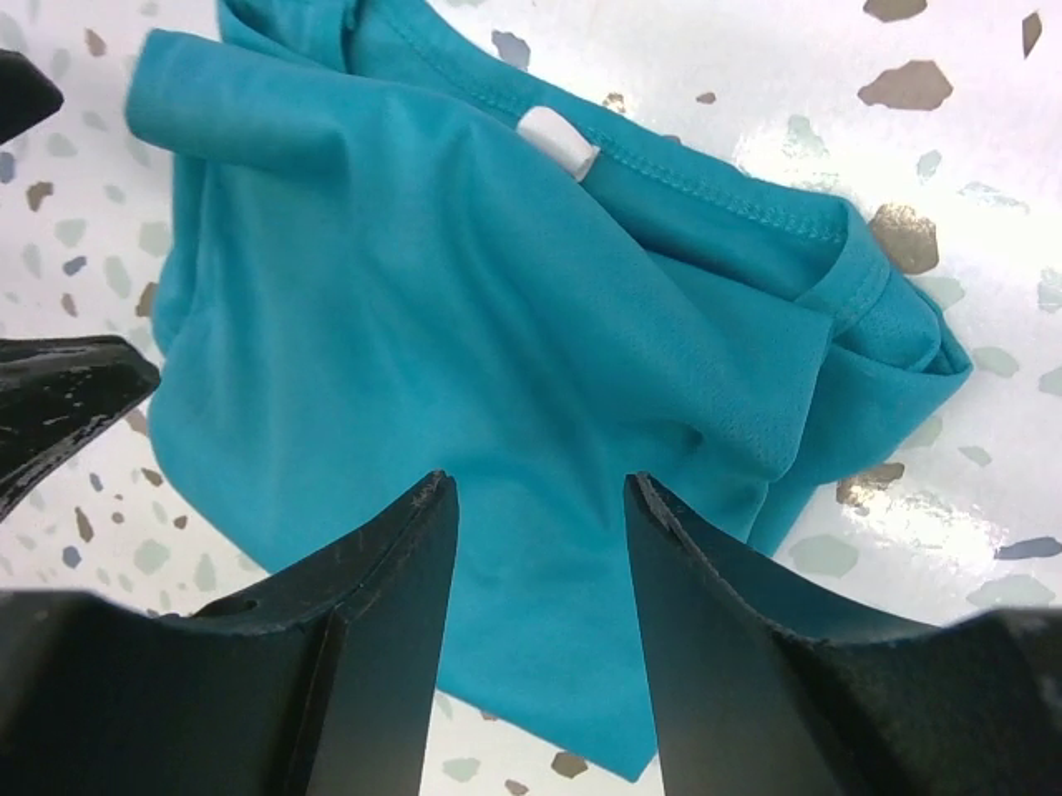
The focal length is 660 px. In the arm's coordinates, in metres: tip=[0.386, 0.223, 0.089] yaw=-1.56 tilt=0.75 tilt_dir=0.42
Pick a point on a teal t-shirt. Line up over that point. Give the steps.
Teal t-shirt: pixel (400, 297)
Going straight down, the gripper lands at: (596, 439)
Error right in the image ≈ -0.059 m
Error up in the image ≈ 0.041 m
Image right, in the arm's axes = (cos(yaw), sin(yaw)) = (cos(-1.56), sin(-1.56)) = (0.011, -1.000)
Image up, in the arm's axes = (-sin(yaw), cos(yaw)) = (1.000, 0.011)
Move = error right * image right + error up * image up = -0.059 * (0.011, -1.000) + 0.041 * (1.000, 0.011) = (0.040, 0.059) m
Target = tip + move = (0.386, 0.223) + (0.040, 0.059) = (0.426, 0.282) m
Length of the move = sqrt(0.040^2 + 0.059^2) = 0.071 m
Lined up before the move (within 0.02 m)? 0.071 >= 0.02, so no
